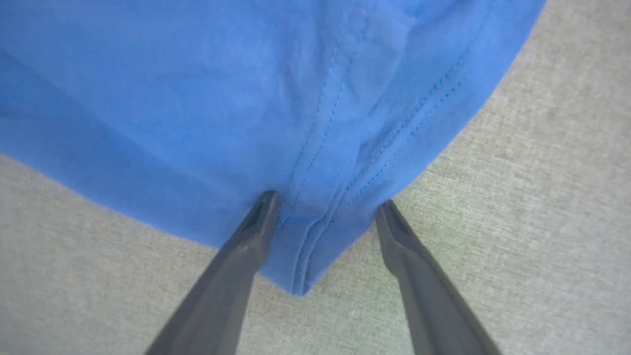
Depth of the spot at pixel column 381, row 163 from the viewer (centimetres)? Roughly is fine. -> around 9 cm
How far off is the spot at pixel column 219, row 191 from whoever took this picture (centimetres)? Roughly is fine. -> around 10 cm
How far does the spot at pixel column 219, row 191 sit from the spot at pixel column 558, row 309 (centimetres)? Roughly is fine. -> around 15 cm
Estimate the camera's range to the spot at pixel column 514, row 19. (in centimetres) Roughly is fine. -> around 8 cm
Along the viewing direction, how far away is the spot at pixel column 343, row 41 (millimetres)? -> around 76 mm
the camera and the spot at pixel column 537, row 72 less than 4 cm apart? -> no
